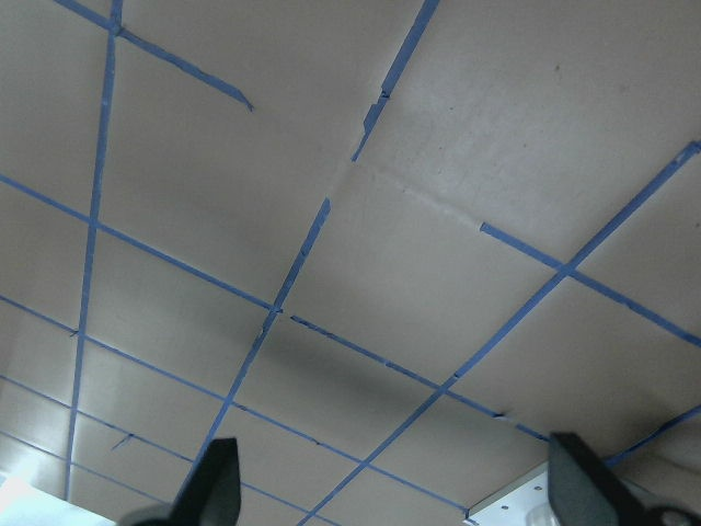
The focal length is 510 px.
**Estimate the real-world distance between point (145,425) and point (198,506). In cm, please.**
87.0 cm

**does point (145,425) exceed 40 cm in distance from the camera
Yes or no?**
Yes

**Point (19,265) from point (44,66), distance? In cm, please.**
31.3 cm

**Give me the direct distance from point (35,313) to point (380,140). In cm, please.**
59.3 cm

**From the camera, how far is point (198,506)? In cm, please.**
11.2 cm

**What depth does the camera see point (380,140) at? In cm, please.**
46.2 cm

**Say the depth of point (44,66). In cm, please.**
48.2 cm

**Given 42 cm, is point (35,313) nearer the camera than that? Yes or no?**
No

